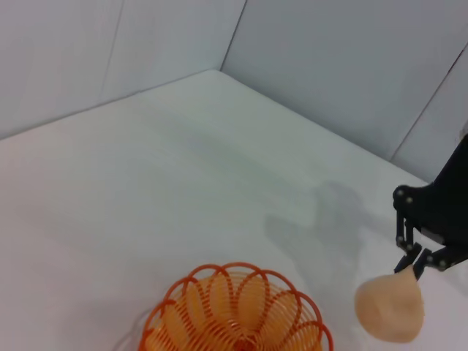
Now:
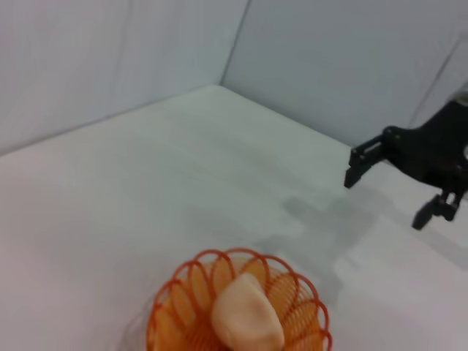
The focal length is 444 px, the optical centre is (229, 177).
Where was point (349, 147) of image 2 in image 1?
[351, 143]
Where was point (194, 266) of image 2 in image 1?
[190, 283]
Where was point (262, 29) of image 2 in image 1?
[268, 14]
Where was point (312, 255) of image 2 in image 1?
[312, 264]
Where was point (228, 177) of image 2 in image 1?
[226, 174]
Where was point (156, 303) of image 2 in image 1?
[147, 327]
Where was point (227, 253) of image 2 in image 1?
[225, 268]
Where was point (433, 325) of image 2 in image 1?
[435, 343]
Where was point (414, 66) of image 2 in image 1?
[425, 63]
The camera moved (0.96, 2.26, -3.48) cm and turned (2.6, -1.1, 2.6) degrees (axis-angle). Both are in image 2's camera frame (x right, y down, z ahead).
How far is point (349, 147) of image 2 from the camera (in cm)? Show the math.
In image 1: (351, 143)
Lens distortion: small
With the camera's turn undone = (351, 143) rotated by (-2.6, 1.1, -2.6) degrees = (359, 157)
Disparity in x = 359 − 349 = 10 px
Pixels from centre = 359 − 229 = 130 px
Depth = (focal length × move right − pixels from centre × move ahead) ÷ disparity = (444 × 0.96 − 130 × (-3.48)) ÷ 10 = (426.24 − (-452.4)) ÷ 10 = 878.64 ÷ 10 = 87.9 cm
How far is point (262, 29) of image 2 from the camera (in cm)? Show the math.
In image 1: (268, 14)
Lens distortion: small
With the camera's turn undone = (268, 14) rotated by (-2.6, 1.1, -2.6) degrees = (269, 34)
Disparity in x = 269 − 262 = 7 px, too small to triangulate
Depth by eye ≈ 88.3 cm
